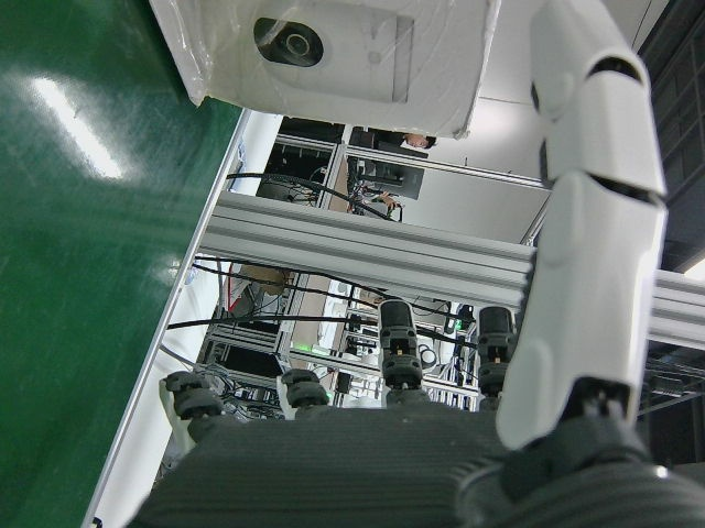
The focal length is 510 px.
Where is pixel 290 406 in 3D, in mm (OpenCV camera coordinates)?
(-29, 63, 233)

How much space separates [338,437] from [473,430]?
1.14 inches

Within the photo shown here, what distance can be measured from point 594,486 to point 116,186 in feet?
0.697

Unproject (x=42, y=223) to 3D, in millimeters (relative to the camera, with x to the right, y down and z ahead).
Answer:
(-109, -15, 178)

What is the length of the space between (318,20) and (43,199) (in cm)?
13.6

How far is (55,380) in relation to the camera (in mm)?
209

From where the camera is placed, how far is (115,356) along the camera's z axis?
25.7 cm

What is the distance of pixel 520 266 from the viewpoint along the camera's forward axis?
1.561 feet

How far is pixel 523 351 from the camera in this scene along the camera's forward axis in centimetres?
9.5

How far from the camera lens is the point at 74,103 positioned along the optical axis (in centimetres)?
18.1

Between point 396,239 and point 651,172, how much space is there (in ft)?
1.310

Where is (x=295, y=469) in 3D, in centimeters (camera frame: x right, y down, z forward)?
(-1.1, 3.7, 9.4)

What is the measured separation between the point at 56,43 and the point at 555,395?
17.9 centimetres

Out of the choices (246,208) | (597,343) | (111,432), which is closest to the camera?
(597,343)

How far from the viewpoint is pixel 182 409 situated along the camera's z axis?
193 mm

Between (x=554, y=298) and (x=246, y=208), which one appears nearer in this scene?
(x=554, y=298)

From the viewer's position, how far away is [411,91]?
0.250 metres

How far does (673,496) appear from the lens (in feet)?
0.256

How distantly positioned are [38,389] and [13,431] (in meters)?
0.017

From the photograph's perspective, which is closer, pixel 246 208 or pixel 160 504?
pixel 160 504

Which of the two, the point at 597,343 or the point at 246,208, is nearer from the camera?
the point at 597,343

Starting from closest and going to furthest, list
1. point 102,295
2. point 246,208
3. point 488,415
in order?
point 488,415
point 102,295
point 246,208

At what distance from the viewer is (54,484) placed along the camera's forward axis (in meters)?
0.225
